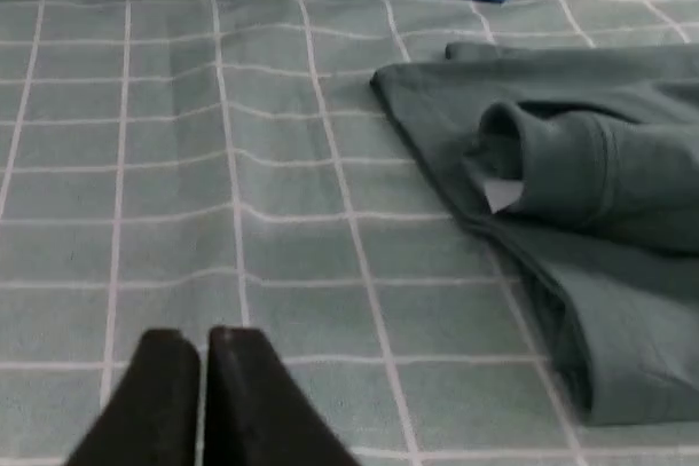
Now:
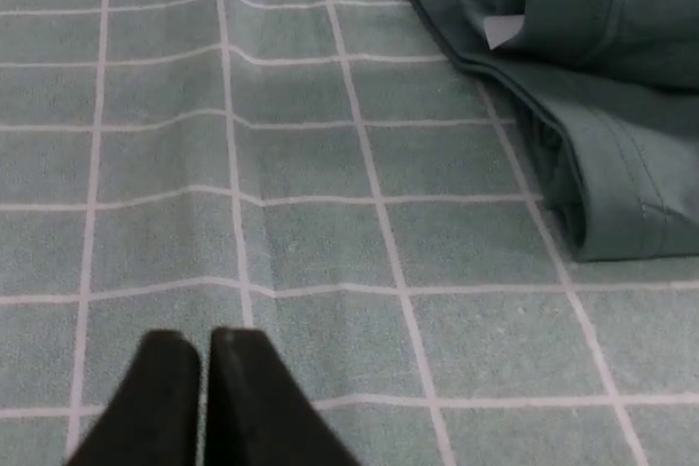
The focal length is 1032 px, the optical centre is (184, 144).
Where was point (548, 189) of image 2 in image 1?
[554, 350]
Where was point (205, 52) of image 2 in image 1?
[217, 210]
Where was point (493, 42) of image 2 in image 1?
[494, 206]
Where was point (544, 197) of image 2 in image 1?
[551, 358]
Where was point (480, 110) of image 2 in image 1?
[486, 269]
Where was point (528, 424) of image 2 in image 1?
out of view
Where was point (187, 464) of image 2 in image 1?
on the gripper
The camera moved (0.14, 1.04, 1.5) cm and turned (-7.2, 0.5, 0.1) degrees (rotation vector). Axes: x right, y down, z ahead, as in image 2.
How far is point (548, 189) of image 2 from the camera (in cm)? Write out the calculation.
Match in image 1: (554, 350)
Lens distortion: small
Corrected for the turn = (554, 350) rotated by (7.2, -0.5, -0.1) degrees = (538, 217)
Disparity in y = 217 - 189 = 28 px
Pixels from centre = 217 - 144 = 73 px
Depth = (focal length × move down - pixels from centre × move ahead) / disparity = (1032 × 1.04 - 73 × 1.5) / 28 = (1073.28 - 109.5) / 28 = 963.78 / 28 = 34.4 cm
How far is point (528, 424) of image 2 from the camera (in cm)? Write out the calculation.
Match in image 1: out of view, so can't triangulate
Depth by eye ≈ 27.2 cm
